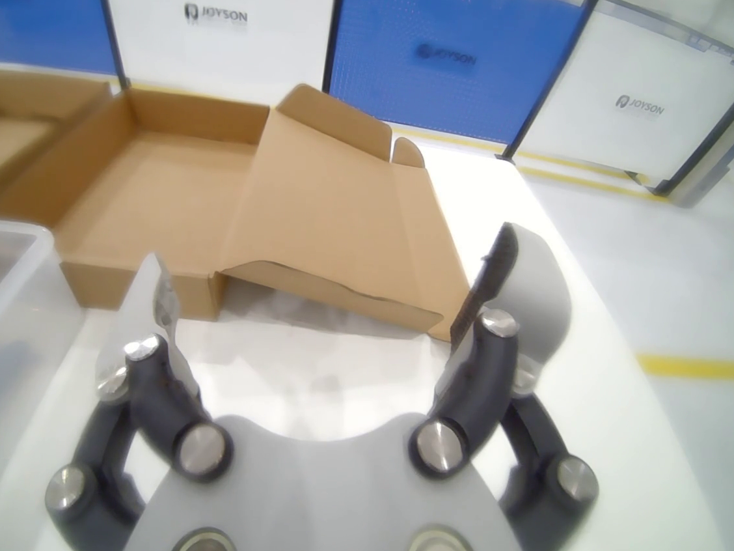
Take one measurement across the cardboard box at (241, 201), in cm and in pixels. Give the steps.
True size: about 49.1 cm
Opposite edges: (13, 182), (443, 218)
Apparent size = sqrt((443 - 13)^2 + (218 - 182)^2) = 432 px
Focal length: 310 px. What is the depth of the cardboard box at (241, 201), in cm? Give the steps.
Distance = focal length * true size / apparent size = 310 * 49.1 / 432 = 35.2 cm
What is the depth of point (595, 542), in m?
0.205
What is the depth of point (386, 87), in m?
2.194
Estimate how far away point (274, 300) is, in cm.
31.3
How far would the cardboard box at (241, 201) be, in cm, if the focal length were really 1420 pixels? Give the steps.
Distance = focal length * true size / apparent size = 1420 * 49.1 / 432 = 161.4 cm
